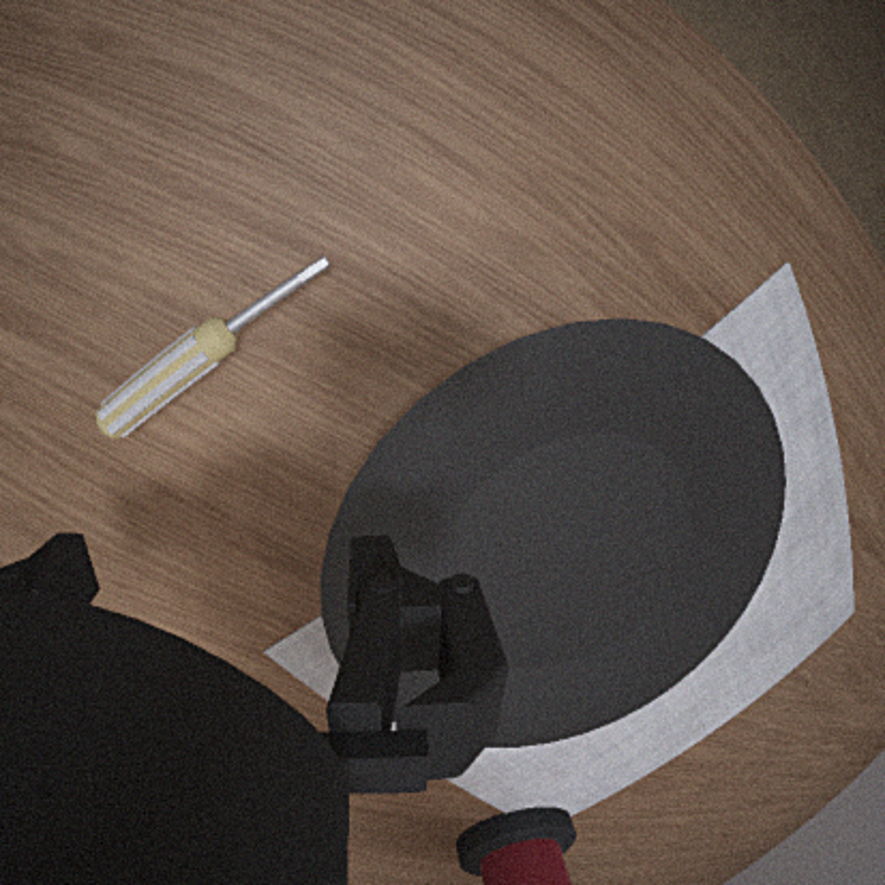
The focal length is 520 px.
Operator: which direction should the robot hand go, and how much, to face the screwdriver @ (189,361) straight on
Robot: 18 mm left and 40 mm up
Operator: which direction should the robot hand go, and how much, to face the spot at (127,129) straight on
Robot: 43 mm left and 121 mm up
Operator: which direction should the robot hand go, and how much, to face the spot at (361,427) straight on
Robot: 36 mm right and 12 mm up
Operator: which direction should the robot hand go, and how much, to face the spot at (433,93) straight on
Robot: 60 mm right and 128 mm up
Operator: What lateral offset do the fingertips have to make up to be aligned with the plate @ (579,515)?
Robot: 122 mm right
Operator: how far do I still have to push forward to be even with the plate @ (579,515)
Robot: 69 mm
